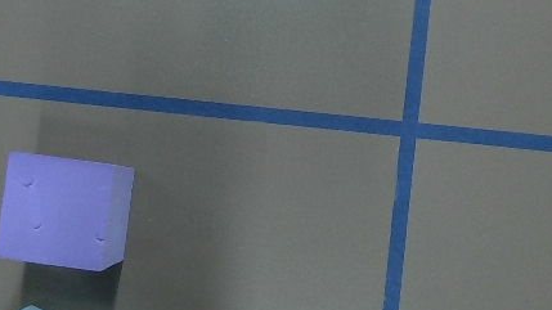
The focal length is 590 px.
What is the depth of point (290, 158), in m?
0.385
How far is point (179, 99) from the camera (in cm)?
39.1
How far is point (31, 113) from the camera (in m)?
0.396
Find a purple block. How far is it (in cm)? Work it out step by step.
Location: (64, 212)
Endpoints: (57, 266), (72, 160)
Span in pixels = √((72 - 57)² + (266 - 160)²) = 107 px
Actual span ≈ 5.9 cm
Distance = focal length · actual span / span in pixels = 590 · 5.9 / 107 = 32.5 cm
